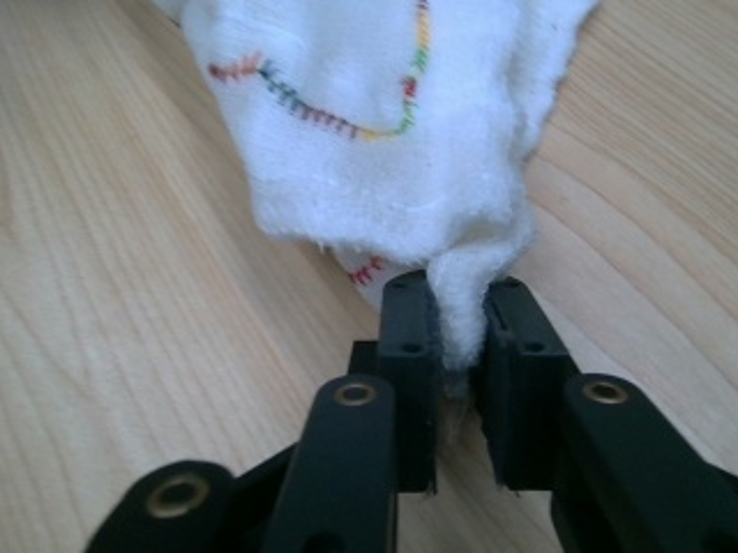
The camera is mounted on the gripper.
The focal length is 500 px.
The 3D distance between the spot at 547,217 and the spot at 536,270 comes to 0.6 inches.
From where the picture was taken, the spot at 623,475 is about 2.0 inches away.
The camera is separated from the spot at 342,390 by 2.7 inches.
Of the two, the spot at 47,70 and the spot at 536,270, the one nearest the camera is the spot at 536,270.
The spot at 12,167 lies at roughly 5.6 inches from the camera.
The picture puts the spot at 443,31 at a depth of 5.2 inches.
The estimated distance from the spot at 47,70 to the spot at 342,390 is 5.9 inches.
